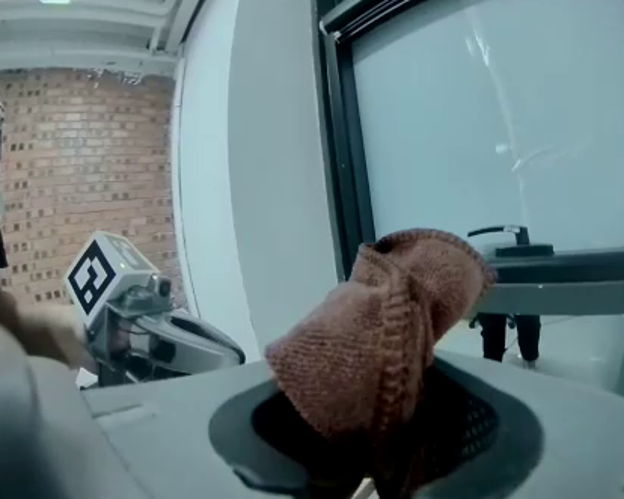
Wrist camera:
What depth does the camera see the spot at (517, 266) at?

Around 31.1cm.

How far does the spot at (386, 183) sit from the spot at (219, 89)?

Around 53.1cm.

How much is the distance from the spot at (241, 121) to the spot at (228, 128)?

Around 4.2cm.

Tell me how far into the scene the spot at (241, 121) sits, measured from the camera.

Around 51.1cm.

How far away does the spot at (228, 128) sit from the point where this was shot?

Around 49.4cm.

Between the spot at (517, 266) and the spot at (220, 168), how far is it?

Around 68.4cm.

